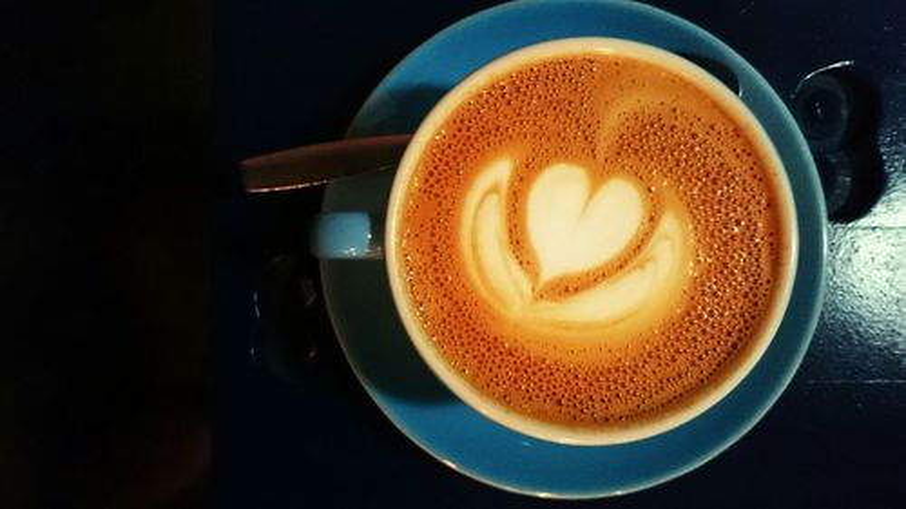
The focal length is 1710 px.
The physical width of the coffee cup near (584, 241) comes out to 0.098 m.
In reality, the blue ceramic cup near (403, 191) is 0.095 m wide.
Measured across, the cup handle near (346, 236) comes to 0.011 m.
